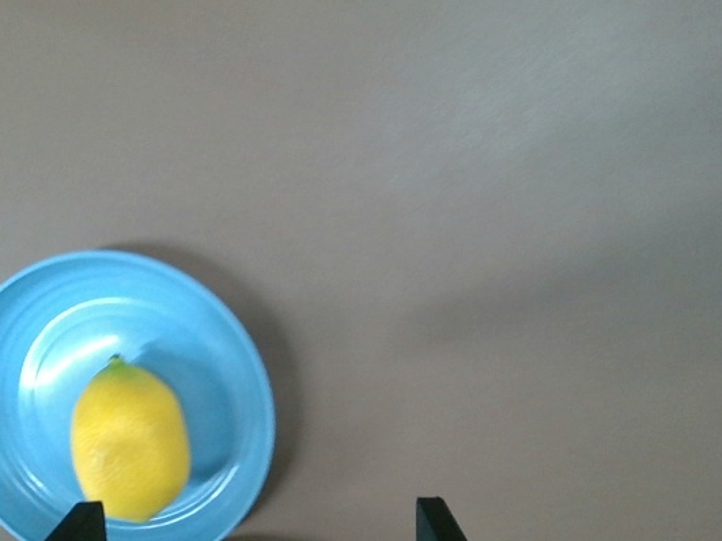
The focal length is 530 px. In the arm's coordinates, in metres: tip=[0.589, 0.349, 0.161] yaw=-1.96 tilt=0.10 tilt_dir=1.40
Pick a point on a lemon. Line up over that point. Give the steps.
Lemon: at (128, 435)
Spot straight below the gripper: (301, 379)
Error right in the image ≈ -0.083 m
Error up in the image ≈ -0.016 m
Image right, in the arm's axes = (cos(yaw), sin(yaw)) = (cos(-1.96), sin(-1.96)) = (-0.379, -0.925)
Image up, in the arm's axes = (-sin(yaw), cos(yaw)) = (0.925, -0.379)
Move = error right * image right + error up * image up = -0.083 * (-0.379, -0.925) + (-0.016) * (0.925, -0.379) = (0.017, 0.083) m
Goal = tip + move = (0.589, 0.349) + (0.017, 0.083) = (0.606, 0.432) m
Distance to move = sqrt(0.017^2 + 0.083^2) = 0.085 m
Already lined up (within 0.02 m)? 0.085 >= 0.02, so no
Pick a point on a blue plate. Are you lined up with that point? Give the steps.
Blue plate: at (50, 326)
Spot straight below the gripper: (301, 379)
Error right in the image ≈ -0.147 m
Error up in the image ≈ 0.033 m
Image right, in the arm's axes = (cos(yaw), sin(yaw)) = (cos(-1.96), sin(-1.96)) = (-0.379, -0.925)
Image up, in the arm's axes = (-sin(yaw), cos(yaw)) = (0.925, -0.379)
Move = error right * image right + error up * image up = -0.147 * (-0.379, -0.925) + 0.033 * (0.925, -0.379) = (0.086, 0.123) m
Goal = tip + move = (0.589, 0.349) + (0.086, 0.123) = (0.675, 0.472) m
Distance to move = sqrt(0.086^2 + 0.123^2) = 0.150 m
Lined up (within 0.02 m)? 0.150 >= 0.02, so no
